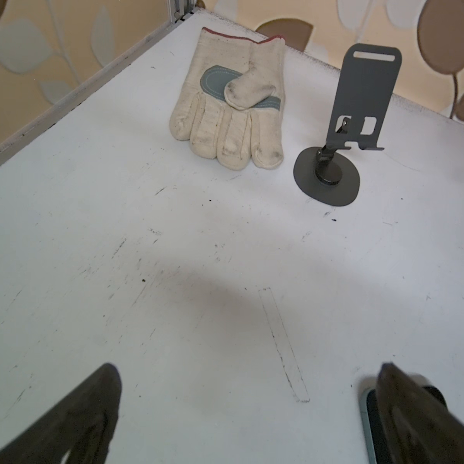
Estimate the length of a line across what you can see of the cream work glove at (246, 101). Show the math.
True size ≈ 13.4 cm
Edge pixels: (179, 94), (283, 106)
Size in the image = √((283 - 179)² + (106 - 94)²) = 105 px
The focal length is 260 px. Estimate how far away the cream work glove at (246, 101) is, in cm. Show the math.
Depth = focal length × true size / size in the image = 260 × 13.4 / 105 = 33.2 cm
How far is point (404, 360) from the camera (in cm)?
22.9
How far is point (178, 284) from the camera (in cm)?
22.9
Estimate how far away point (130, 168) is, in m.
0.278
